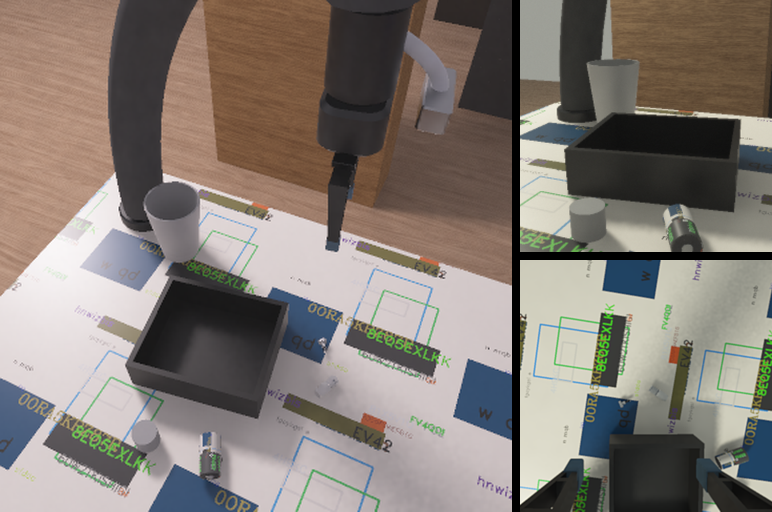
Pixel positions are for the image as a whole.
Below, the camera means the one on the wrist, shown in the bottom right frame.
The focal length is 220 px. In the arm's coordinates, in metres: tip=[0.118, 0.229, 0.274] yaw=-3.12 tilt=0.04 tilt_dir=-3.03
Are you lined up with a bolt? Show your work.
Bolt: at (623, 403)
Going straight down, the gripper lands at: (623, 404)
Error right in the picture ≈ -0.001 m
Error up in the picture ≈ 0.003 m
Picture right, in the arm's axes = (cos(yaw), sin(yaw)) = (cos(-3.12), sin(-3.12)) = (-1.000, -0.022)
Picture up, in the arm's axes = (-sin(yaw), cos(yaw)) = (0.022, -1.000)
Move = error right × picture right + error up × picture up = -0.001 × (-1.000, -0.022) + 0.003 × (0.022, -1.000) = (0.001, -0.003) m
Target = tip + move = (0.118, 0.229) + (0.001, -0.003) = (0.119, 0.226) m
Length of the move = √(0.001² + (-0.003)²) = 0.003 m
Lined up (within 0.02 m)? 0.003 < 0.02, so yes
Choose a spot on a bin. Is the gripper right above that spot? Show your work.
Bin: at (655, 473)
Going straight down, the gripper lands at: (623, 404)
Error right in the picture ≈ 0.056 m
Error up in the picture ≈ -0.130 m
Picture right, in the arm's axes = (cos(yaw), sin(yaw)) = (cos(-3.12), sin(-3.12)) = (-1.000, -0.022)
Picture up, in the arm's axes = (-sin(yaw), cos(yaw)) = (0.022, -1.000)
Move = error right × picture right + error up × picture up = 0.056 × (-1.000, -0.022) + (-0.130) × (0.022, -1.000) = (-0.059, 0.129) m
Target = tip + move = (0.118, 0.229) + (-0.059, 0.129) = (0.059, 0.358) m
Length of the move = √((-0.059)² + 0.129²) = 0.142 m
Lined up (within 0.02 m)? 0.142 ≥ 0.02, so no
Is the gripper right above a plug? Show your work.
Plug: at (658, 393)
Going straight down, the gripper lands at: (623, 404)
Error right in the picture ≈ 0.060 m
Error up in the picture ≈ 0.020 m
Picture right, in the arm's axes = (cos(yaw), sin(yaw)) = (cos(-3.12), sin(-3.12)) = (-1.000, -0.022)
Picture up, in the arm's axes = (-sin(yaw), cos(yaw)) = (0.022, -1.000)
Move = error right × picture right + error up × picture up = 0.060 × (-1.000, -0.022) + 0.020 × (0.022, -1.000) = (-0.060, -0.021) m
Target = tip + move = (0.118, 0.229) + (-0.060, -0.021) = (0.058, 0.208) m
Length of the move = √((-0.060)² + (-0.021)²) = 0.064 m
Lined up (within 0.02 m)? 0.064 ≥ 0.02, so no
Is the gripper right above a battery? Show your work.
Battery: at (732, 458)
Going straight down, the gripper lands at: (623, 404)
Error right in the picture ≈ 0.189 m
Error up in the picture ≈ -0.096 m
Picture right, in the arm's axes = (cos(yaw), sin(yaw)) = (cos(-3.12), sin(-3.12)) = (-1.000, -0.022)
Picture up, in the arm's axes = (-sin(yaw), cos(yaw)) = (0.022, -1.000)
Move = error right × picture right + error up × picture up = 0.189 × (-1.000, -0.022) + (-0.096) × (0.022, -1.000) = (-0.191, 0.092) m
Target = tip + move = (0.118, 0.229) + (-0.191, 0.092) = (-0.073, 0.321) m
Length of the move = √((-0.191)² + 0.092²) = 0.212 m
Lined up (within 0.02 m)? 0.212 ≥ 0.02, so no
